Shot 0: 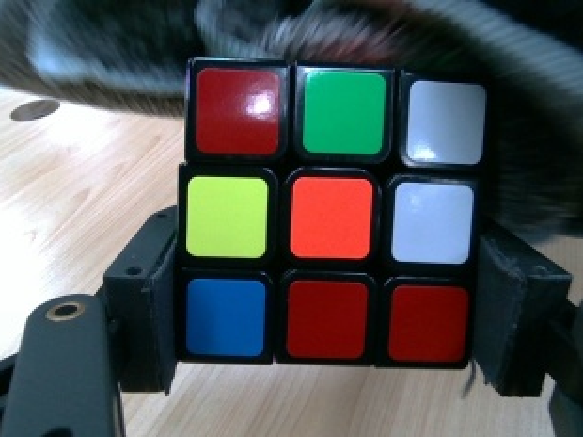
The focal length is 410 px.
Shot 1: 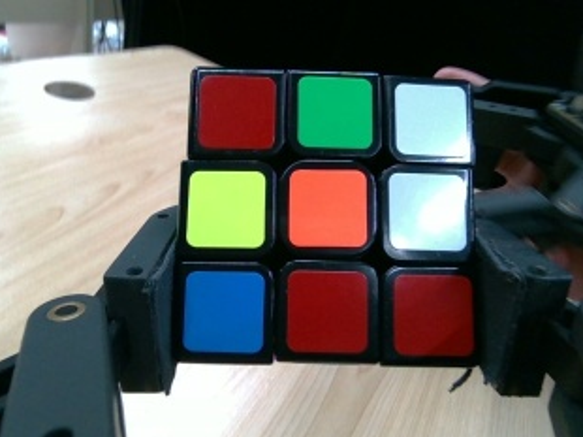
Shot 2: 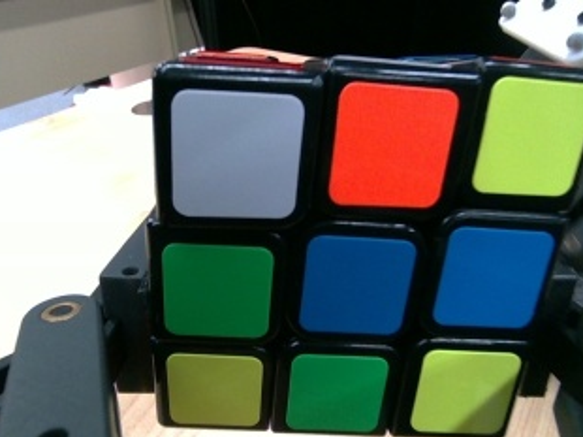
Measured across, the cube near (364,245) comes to 1.8 centimeters.
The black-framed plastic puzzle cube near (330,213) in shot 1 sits 8.4 centimeters from the camera.
